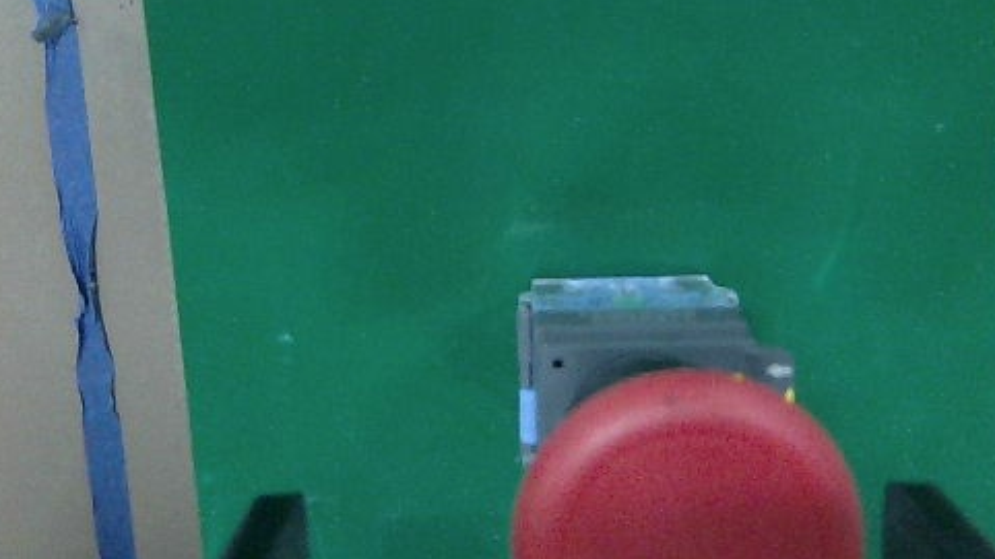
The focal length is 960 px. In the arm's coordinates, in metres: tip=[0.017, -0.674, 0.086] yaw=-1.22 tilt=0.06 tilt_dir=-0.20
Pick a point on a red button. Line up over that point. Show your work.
Red button: at (690, 516)
Where the gripper would land: (588, 510)
Error right in the picture ~ 0.010 m
Error up in the picture ~ 0.013 m
Picture right, in the arm's axes = (cos(yaw), sin(yaw)) = (cos(-1.22), sin(-1.22)) = (0.344, -0.939)
Picture up, in the arm's axes = (-sin(yaw), cos(yaw)) = (0.939, 0.344)
Move = error right * picture right + error up * picture up = 0.010 * (0.344, -0.939) + 0.013 * (0.939, 0.344) = (0.016, -0.005) m
New position = tip + move = (0.017, -0.674) + (0.016, -0.005) = (0.033, -0.679) m
Distance to move = sqrt(0.016**2 + (-0.005)**2) = 0.017 m
Already lined up (within 0.02 m)? 0.017 < 0.02, so yes
